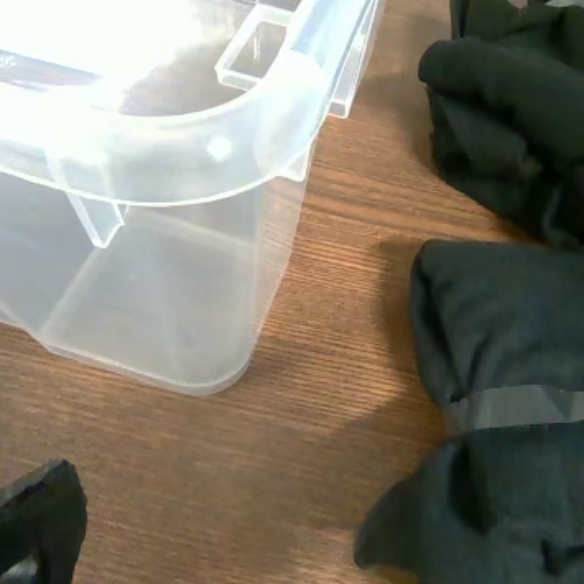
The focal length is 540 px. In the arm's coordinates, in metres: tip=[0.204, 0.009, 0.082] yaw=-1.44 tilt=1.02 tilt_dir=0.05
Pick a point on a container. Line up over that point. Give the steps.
Container: pixel (64, 140)
Spot straight below the gripper: (297, 559)
Error right in the image ≈ -0.055 m
Error up in the image ≈ 0.055 m
Image right, in the arm's axes = (cos(yaw), sin(yaw)) = (cos(-1.44), sin(-1.44)) = (0.130, -0.991)
Image up, in the arm's axes = (-sin(yaw), cos(yaw)) = (0.991, 0.130)
Move = error right × image right + error up × image up = -0.055 × (0.130, -0.991) + 0.055 × (0.991, 0.130) = (0.047, 0.062) m
Target = tip + move = (0.204, 0.009) + (0.047, 0.062) = (0.251, 0.071) m
Length of the move = √(0.047² + 0.062²) = 0.078 m
Lined up before the move (within 0.02 m)? 0.078 ≥ 0.02, so no
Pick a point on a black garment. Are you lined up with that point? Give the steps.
Black garment: pixel (579, 125)
Spot straight below the gripper: (297, 559)
Error right in the image ≈ 0.102 m
Error up in the image ≈ 0.154 m
Image right, in the arm's axes = (cos(yaw), sin(yaw)) = (cos(-1.44), sin(-1.44)) = (0.130, -0.991)
Image up, in the arm's axes = (-sin(yaw), cos(yaw)) = (0.991, 0.130)
Move = error right × image right + error up × image up = 0.102 × (0.130, -0.991) + 0.154 × (0.991, 0.130) = (0.166, -0.081) m
Target = tip + move = (0.204, 0.009) + (0.166, -0.081) = (0.370, -0.072) m
Length of the move = √(0.166² + (-0.081)²) = 0.185 m
Lined up (within 0.02 m)? 0.185 ≥ 0.02, so no
